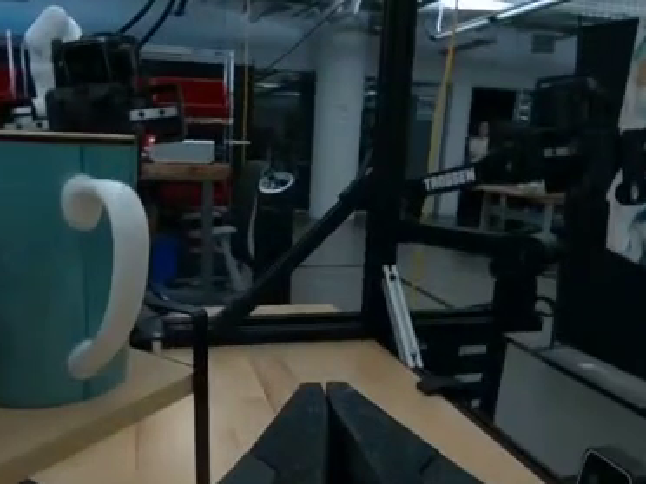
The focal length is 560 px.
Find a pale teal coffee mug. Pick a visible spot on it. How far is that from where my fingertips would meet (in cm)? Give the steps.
Where the fingertips would meet: at (334, 414), depth ~ 11.0 cm
Pale teal coffee mug: at (37, 215), depth ~ 21.9 cm
Ahead = object depth - fingertip depth = 21.9 - 11.0 = 10.9 cm
Right of the fingertips ~ -10.6 cm
Down from the fingertips ~ -5.8 cm
Straight-line distance = sqrt(ahead**2 + right**2 + down**2) = sqrt(10.9**2 + (-10.6)**2 + (-5.8)**2) = 16.3 cm
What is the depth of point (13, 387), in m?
0.246
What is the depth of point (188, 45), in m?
4.492
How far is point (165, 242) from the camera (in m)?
3.141
